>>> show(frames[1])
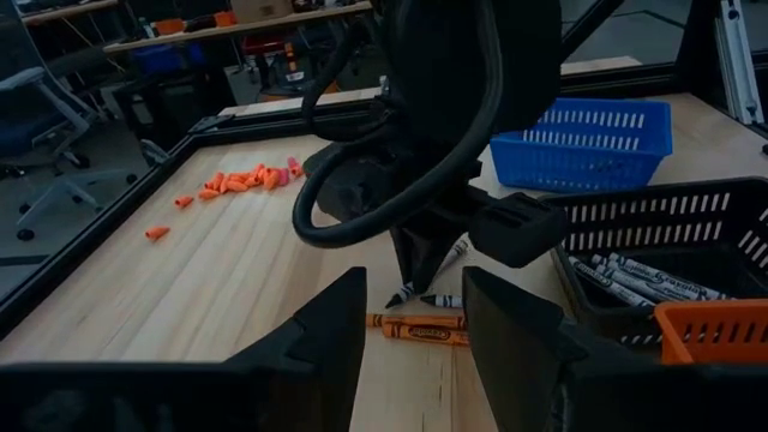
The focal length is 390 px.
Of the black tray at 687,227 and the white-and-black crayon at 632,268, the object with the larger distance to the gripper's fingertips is the black tray.
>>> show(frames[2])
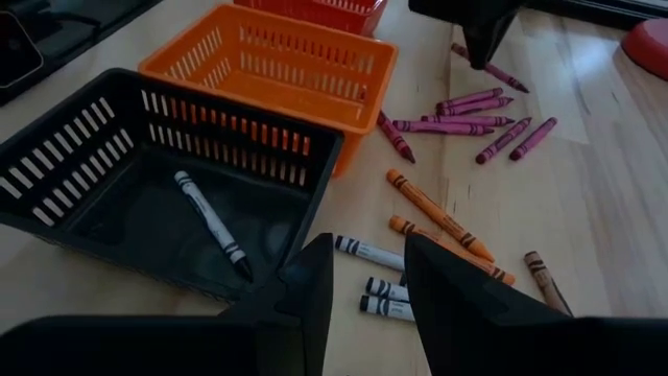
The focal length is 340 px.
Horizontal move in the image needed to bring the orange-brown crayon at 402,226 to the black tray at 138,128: left.
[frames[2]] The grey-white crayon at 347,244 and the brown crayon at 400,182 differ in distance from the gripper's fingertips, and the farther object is the brown crayon.
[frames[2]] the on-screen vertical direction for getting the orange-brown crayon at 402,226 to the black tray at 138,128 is up
